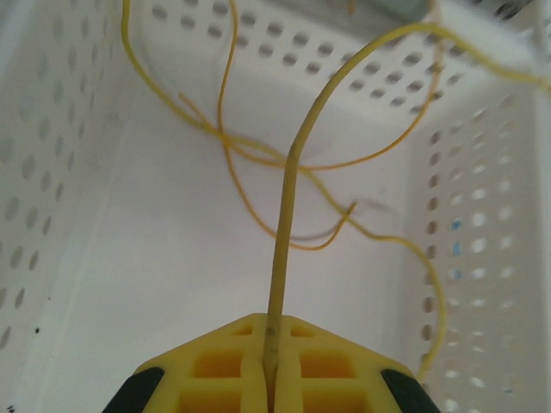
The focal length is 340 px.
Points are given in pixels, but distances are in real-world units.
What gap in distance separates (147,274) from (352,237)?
11.7 cm

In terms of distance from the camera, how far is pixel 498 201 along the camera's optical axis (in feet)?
0.54

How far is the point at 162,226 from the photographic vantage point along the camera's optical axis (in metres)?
0.17

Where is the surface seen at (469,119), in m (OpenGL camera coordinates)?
(0.115, 0.052, -0.193)

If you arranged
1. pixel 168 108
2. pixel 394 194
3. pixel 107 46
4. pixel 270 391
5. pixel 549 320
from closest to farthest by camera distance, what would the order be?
pixel 270 391
pixel 549 320
pixel 107 46
pixel 168 108
pixel 394 194

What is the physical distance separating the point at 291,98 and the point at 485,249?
135 millimetres

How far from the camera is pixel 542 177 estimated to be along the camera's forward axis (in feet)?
0.50

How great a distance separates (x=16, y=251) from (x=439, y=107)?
0.23 metres

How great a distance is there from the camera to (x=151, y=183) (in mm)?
177

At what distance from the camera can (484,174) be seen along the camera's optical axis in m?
0.18

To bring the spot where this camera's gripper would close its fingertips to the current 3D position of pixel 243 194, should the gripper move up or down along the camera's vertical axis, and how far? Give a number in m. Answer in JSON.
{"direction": "up", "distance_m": 0.043}

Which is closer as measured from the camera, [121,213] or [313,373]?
[313,373]

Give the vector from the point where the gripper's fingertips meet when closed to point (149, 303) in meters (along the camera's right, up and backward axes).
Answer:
(-0.060, -0.012, -0.071)

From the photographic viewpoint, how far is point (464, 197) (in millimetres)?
184

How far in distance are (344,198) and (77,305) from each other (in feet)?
0.50

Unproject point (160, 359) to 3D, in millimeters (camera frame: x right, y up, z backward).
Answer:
(-22, -30, -67)

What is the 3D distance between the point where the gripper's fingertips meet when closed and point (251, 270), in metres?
0.09

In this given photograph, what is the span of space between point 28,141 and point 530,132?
0.691 ft

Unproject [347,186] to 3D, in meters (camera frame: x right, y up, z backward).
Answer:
(0.048, 0.014, -0.210)

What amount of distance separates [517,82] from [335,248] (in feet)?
0.42

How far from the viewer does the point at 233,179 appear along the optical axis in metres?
0.19

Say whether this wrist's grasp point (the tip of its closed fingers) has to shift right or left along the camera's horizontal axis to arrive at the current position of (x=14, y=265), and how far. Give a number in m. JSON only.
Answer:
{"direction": "left", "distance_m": 0.092}

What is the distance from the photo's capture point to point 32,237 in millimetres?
128

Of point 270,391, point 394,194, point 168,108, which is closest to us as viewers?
point 270,391

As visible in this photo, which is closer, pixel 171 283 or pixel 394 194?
pixel 171 283

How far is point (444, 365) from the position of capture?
169 mm

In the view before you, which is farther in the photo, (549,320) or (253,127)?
(253,127)
